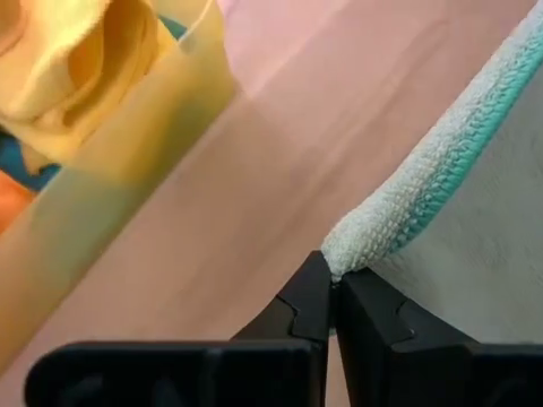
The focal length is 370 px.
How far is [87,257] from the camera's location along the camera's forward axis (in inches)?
8.19

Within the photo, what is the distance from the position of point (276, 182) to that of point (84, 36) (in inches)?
4.44

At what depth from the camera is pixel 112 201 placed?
0.658ft

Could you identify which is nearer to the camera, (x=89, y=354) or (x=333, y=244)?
(x=89, y=354)

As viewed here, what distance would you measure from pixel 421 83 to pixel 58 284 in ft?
0.75

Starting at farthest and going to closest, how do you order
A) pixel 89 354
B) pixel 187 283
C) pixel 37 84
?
pixel 187 283
pixel 37 84
pixel 89 354

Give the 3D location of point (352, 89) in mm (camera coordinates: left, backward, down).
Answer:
(-48, -213, -67)

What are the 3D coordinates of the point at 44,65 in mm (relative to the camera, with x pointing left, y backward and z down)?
(101, -173, -62)

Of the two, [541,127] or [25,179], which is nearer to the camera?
[541,127]

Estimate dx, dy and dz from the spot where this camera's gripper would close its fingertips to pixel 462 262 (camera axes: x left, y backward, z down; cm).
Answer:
(-7.4, -6.5, 0.9)

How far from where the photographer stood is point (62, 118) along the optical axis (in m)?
0.18

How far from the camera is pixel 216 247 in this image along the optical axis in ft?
0.68

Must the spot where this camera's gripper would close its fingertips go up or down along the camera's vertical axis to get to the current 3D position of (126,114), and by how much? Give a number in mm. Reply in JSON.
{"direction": "up", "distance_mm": 62}

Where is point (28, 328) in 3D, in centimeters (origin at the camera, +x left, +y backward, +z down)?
(12.7, -20.2, 6.6)

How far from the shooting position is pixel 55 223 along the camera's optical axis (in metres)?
0.18

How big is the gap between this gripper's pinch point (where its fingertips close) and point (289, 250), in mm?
91

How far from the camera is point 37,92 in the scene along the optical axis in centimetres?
17.7

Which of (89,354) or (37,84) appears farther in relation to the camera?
(37,84)

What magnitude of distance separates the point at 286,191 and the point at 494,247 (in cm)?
11.1

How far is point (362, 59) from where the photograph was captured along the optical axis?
21.7 cm

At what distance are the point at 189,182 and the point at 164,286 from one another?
0.06m

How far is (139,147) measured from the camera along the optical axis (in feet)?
0.63

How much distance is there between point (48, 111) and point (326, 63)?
150mm

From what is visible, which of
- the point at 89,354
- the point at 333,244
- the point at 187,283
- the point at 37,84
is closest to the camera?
the point at 89,354

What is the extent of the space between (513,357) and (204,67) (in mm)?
189

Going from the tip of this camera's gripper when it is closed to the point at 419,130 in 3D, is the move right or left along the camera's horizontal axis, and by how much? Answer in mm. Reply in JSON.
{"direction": "right", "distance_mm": 64}

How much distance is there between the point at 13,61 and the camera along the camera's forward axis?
18.6 centimetres
